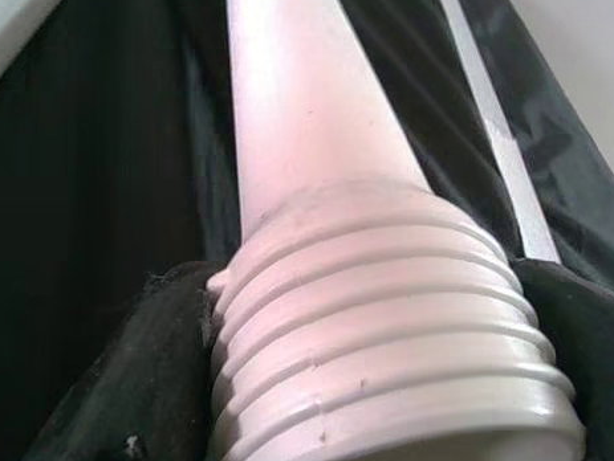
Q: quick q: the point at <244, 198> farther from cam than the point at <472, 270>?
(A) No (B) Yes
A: B
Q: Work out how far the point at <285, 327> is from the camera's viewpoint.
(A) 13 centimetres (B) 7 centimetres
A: B
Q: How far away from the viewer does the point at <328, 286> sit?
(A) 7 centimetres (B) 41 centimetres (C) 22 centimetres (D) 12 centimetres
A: A
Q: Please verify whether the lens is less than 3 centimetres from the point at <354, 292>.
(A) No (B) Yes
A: A
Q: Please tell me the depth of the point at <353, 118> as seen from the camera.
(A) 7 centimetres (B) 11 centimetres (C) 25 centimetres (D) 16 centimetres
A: B
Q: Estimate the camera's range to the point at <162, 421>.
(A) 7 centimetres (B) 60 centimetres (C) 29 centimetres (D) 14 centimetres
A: A
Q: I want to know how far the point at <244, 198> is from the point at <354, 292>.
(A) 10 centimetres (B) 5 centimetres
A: B
